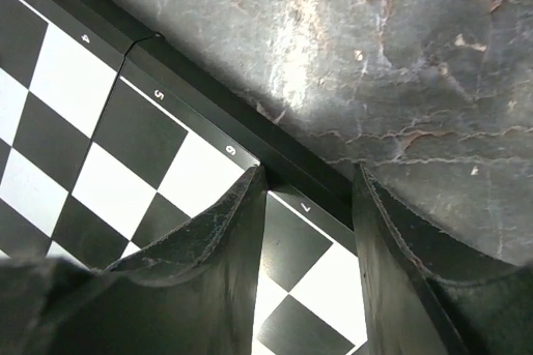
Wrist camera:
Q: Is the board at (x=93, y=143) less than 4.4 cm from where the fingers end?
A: No.
